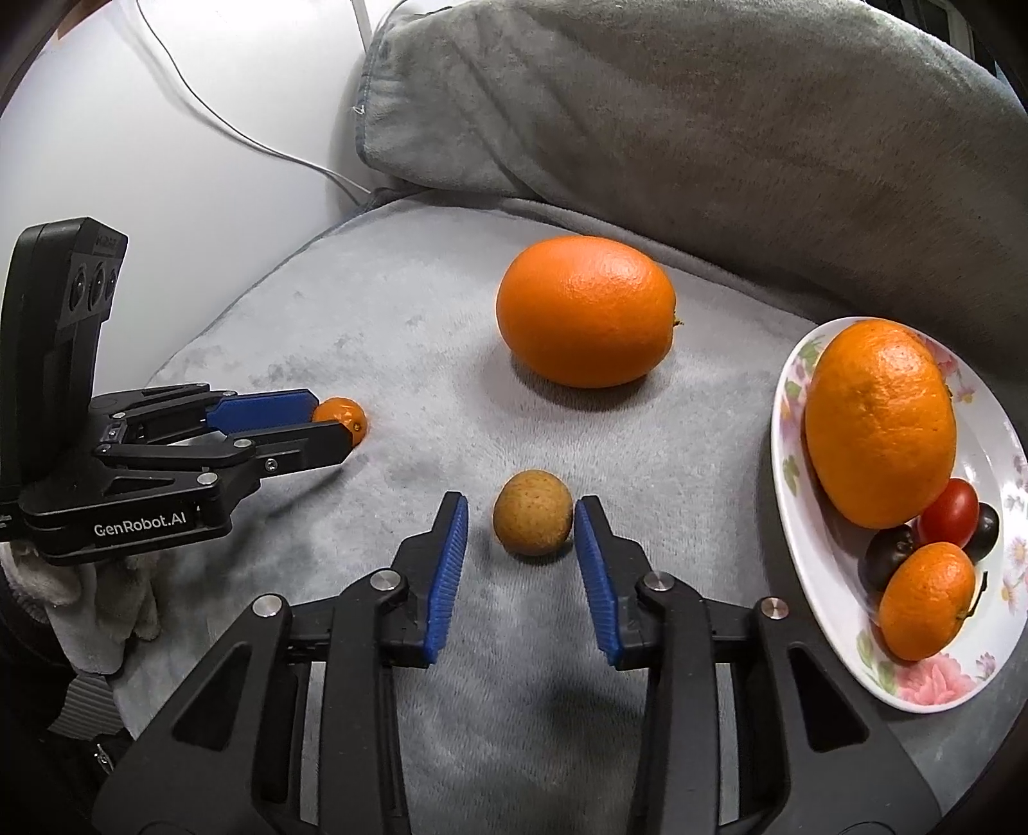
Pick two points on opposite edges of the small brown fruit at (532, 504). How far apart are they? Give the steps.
True span: about 2.8 cm
Edge pixels: (532, 470), (532, 556)
Span in pixels = 556 - 470 = 86 px
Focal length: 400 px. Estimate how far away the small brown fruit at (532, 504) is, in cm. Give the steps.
Distance = focal length * true span / span in pixels = 400 * 2.8 / 86 = 13.0 cm
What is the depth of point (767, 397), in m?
0.15
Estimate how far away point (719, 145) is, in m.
0.15
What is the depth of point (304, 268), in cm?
30.5
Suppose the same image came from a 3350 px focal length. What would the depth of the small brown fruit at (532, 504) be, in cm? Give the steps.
Distance = focal length * true span / span in pixels = 3350 * 2.8 / 86 = 109.1 cm
